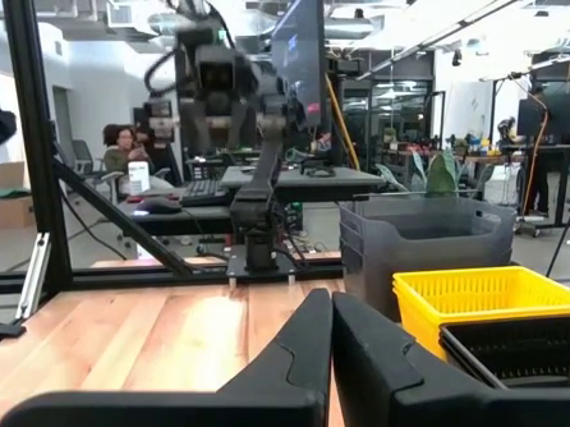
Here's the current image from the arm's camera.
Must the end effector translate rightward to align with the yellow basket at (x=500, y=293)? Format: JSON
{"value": true}
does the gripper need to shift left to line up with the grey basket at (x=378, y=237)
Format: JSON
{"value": false}
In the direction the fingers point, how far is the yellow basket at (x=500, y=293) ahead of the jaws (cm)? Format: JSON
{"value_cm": 33.4}
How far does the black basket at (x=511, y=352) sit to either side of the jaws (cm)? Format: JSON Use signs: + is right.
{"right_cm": 17.3}
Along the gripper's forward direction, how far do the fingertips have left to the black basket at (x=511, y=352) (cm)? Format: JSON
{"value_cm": 19.8}
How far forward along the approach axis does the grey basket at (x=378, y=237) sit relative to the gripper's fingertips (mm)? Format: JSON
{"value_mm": 412}
